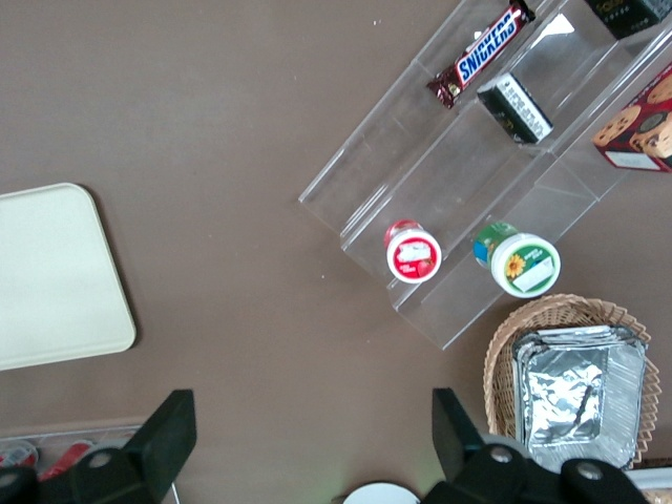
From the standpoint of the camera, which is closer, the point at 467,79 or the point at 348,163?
the point at 467,79

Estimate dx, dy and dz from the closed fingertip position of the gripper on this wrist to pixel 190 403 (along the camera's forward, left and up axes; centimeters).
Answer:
(-2.0, 4.1, 0.3)

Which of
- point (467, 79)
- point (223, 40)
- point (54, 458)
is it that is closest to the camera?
point (467, 79)

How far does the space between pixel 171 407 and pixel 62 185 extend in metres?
0.590

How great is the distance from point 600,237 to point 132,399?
30.02 inches

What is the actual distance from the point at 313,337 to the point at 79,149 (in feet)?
1.415

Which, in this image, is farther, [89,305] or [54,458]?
[54,458]

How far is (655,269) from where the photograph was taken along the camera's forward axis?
578 mm

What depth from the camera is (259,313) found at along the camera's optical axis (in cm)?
61.6

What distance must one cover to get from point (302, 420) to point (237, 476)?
6.38 inches

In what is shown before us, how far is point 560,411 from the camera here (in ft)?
1.848

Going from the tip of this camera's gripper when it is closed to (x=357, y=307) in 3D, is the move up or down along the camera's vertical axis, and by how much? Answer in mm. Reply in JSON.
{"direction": "down", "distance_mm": 28}

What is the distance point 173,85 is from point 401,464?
26.73 inches

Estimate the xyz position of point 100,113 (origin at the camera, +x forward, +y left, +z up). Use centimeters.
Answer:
(55.2, 33.1, 19.1)

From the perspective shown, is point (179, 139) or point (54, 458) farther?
point (54, 458)

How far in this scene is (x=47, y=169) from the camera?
1.879 ft

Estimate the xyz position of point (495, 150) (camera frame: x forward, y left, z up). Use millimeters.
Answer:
(466, -178, 118)

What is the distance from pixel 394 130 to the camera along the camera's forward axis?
1.785ft

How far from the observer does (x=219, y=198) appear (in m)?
0.575

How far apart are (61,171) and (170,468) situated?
0.601 m

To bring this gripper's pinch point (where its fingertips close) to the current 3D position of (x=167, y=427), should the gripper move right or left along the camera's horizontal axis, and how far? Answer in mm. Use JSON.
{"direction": "left", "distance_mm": 40}

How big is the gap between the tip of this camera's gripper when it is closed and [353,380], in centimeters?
50.7

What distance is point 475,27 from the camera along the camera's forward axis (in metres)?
0.510

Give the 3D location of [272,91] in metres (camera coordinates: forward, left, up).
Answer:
(0.538, 0.091, 0.214)

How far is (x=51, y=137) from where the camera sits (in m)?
0.561

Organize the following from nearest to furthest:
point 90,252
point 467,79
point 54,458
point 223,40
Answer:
point 467,79 < point 223,40 < point 90,252 < point 54,458

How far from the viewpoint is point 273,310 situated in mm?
614
